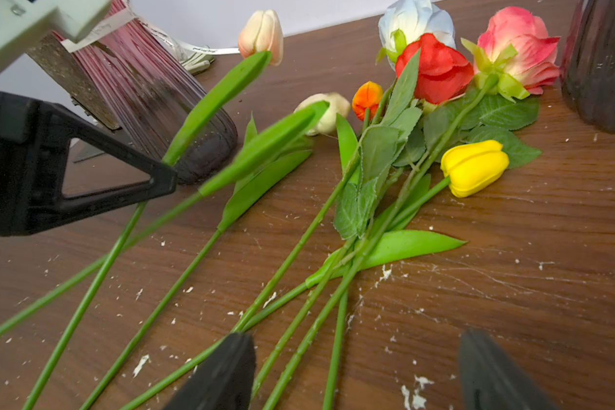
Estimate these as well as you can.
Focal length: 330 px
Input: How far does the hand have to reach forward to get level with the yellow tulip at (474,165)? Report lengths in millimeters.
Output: 140 mm.
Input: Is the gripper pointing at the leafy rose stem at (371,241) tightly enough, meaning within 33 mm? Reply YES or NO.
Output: NO.
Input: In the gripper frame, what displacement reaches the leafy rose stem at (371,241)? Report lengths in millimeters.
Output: Right 20 mm; down 60 mm; forward 121 mm.
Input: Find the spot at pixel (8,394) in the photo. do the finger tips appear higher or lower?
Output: Higher.
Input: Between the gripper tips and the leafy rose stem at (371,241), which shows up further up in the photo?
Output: The leafy rose stem at (371,241).
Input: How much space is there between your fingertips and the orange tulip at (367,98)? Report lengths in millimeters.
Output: 255 mm.
